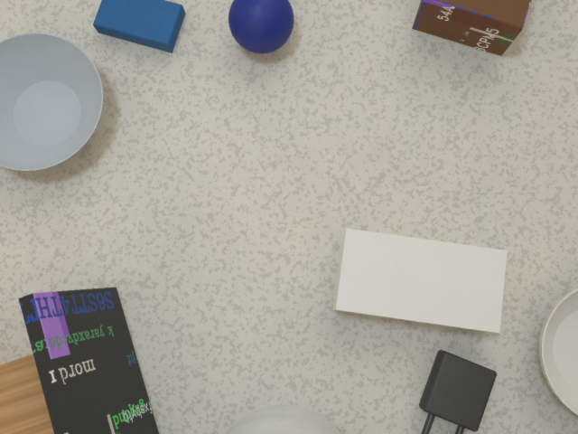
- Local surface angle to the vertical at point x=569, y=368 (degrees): 90
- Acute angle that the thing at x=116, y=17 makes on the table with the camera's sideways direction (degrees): 16
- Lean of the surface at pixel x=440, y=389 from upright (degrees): 89
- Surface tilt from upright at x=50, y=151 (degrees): 46
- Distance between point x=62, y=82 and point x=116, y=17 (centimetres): 6
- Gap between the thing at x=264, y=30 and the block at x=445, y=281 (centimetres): 13
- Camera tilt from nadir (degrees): 9
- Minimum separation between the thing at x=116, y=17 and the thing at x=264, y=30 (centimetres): 3
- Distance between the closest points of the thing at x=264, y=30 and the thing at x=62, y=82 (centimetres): 9
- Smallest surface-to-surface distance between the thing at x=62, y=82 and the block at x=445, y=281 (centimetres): 17
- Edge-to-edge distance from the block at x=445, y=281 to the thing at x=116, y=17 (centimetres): 17
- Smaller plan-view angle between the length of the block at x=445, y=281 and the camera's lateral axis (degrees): 8
